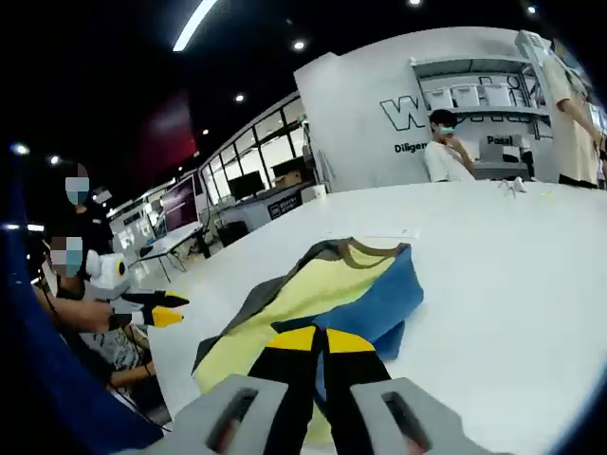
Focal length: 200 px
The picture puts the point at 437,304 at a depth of 0.8 ft.
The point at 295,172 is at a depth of 9.1 ft.
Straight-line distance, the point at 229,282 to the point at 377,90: 9.3 ft.
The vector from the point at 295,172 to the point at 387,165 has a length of 4.3 ft.
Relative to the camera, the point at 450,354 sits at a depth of 0.5 ft.
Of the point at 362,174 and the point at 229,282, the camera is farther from the point at 362,174.
